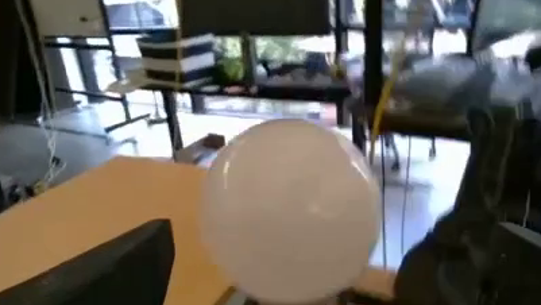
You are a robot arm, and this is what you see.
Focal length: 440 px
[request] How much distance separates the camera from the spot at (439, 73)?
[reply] 1.04 meters.
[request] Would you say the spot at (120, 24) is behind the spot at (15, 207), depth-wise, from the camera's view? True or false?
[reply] True.
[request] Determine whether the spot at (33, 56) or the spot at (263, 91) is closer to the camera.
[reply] The spot at (263, 91).
